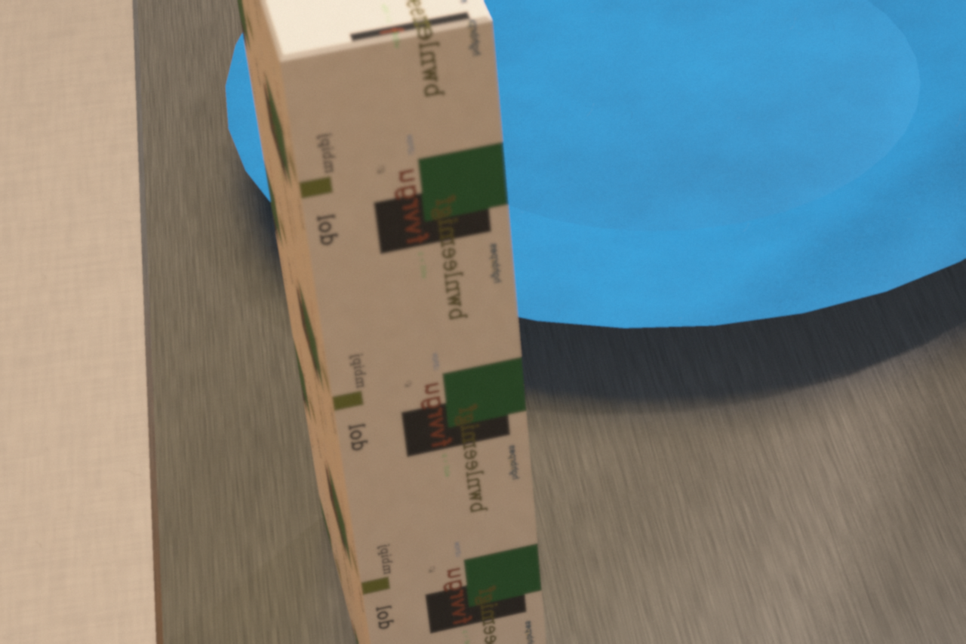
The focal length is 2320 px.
Give me the depth of the spot at (18, 496). In cm, please.
It's about 194.3 cm away.
Quick one: depth of the spot at (96, 621) (cm)?
About 182.3 cm.
How far from the camera would you say the spot at (529, 402) is (cm)?
That's 60.1 cm.
The spot at (404, 378) — depth (cm)?
About 44.4 cm.
What's the camera depth reading for the spot at (730, 311) (cm)?
About 60.0 cm from the camera.
How far away from the viewer does the spot at (2, 211) sit (cm)?
I'd say 226.6 cm.
If I'm looking through this camera, how far away is the spot at (874, 305) (cm)?
62.1 cm.
